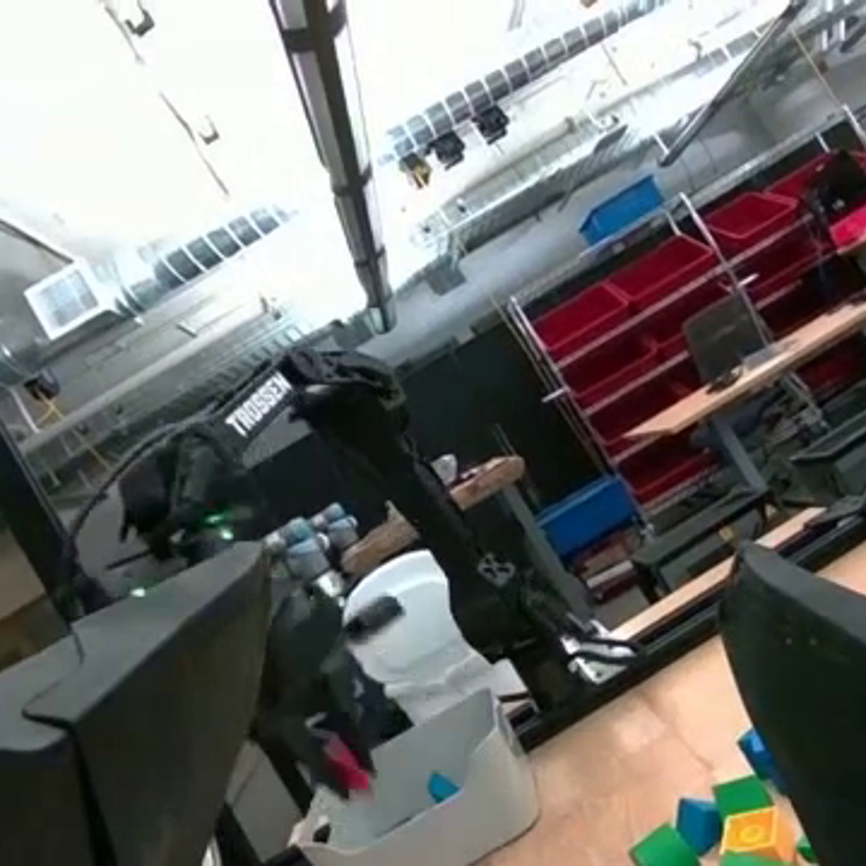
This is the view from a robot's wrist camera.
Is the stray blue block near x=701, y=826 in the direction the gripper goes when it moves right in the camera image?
Yes
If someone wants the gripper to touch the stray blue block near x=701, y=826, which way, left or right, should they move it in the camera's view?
Right
